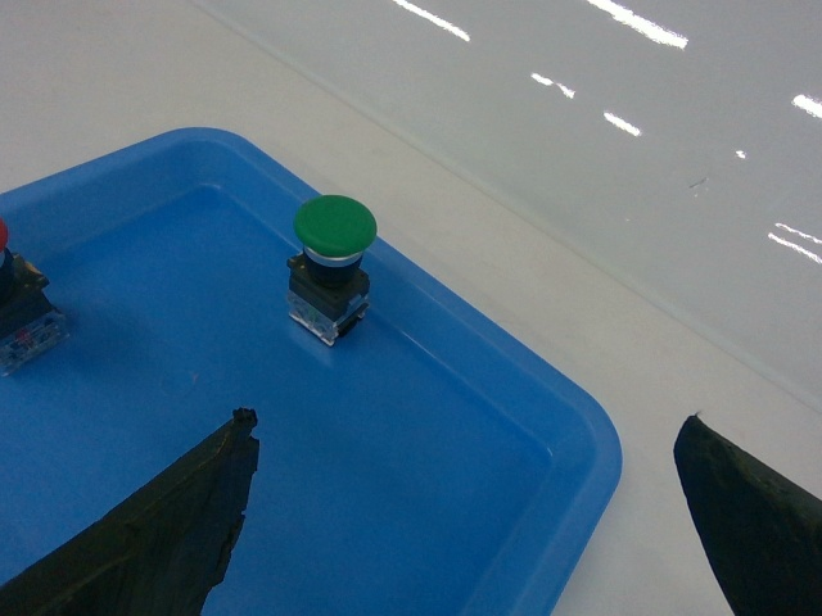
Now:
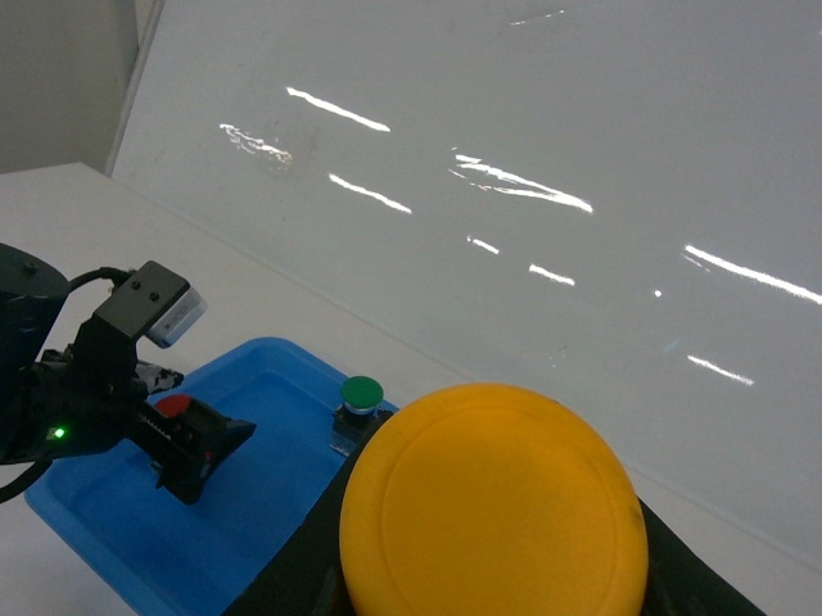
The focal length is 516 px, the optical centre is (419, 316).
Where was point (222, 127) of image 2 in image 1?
out of view
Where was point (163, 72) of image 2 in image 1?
out of view
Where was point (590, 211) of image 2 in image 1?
out of view
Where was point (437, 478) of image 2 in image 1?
moved
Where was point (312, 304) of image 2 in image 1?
[298, 92]
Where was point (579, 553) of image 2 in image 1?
on the gripper
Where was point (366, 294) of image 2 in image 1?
[381, 80]
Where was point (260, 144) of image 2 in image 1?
out of view
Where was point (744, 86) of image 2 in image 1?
out of view
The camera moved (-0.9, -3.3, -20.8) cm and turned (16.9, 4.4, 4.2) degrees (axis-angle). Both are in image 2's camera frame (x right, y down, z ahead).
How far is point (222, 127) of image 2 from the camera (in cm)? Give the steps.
Match in image 1: out of view, so can't triangulate
Depth ≈ 76.3 cm
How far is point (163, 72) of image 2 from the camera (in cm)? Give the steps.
Match in image 1: out of view, so can't triangulate
Depth ≈ 79.9 cm
